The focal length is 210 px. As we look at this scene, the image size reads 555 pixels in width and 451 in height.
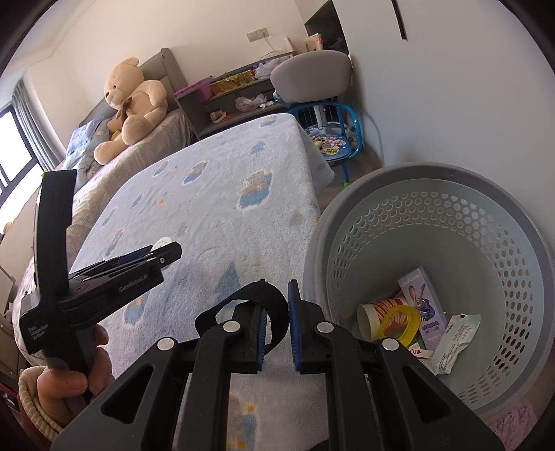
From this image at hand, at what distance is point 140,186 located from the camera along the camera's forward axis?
540 millimetres

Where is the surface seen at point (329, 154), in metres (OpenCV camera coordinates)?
(0.209, -0.316, 0.805)

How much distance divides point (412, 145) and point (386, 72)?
0.243 metres

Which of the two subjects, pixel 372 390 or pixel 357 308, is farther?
pixel 357 308

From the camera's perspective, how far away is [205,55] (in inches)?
51.34

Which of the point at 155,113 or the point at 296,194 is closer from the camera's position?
the point at 296,194

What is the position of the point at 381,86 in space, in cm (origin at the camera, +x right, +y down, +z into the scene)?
(34.5, -48.6, 52.6)

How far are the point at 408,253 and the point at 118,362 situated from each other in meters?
0.423

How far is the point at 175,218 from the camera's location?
12.92 inches

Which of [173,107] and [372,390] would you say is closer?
[372,390]

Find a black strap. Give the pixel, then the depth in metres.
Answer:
(274, 305), 0.104 metres

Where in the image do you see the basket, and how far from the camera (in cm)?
[434,194], 20.7 cm

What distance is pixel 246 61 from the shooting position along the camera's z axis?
136.6 cm

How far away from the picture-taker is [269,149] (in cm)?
37.8

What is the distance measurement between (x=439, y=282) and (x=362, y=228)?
19.7cm

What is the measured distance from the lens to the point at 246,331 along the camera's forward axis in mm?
79

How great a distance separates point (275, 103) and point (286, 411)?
138.9 centimetres

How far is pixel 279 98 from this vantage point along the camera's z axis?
2.844 feet

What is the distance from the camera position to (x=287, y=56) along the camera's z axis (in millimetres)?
1153
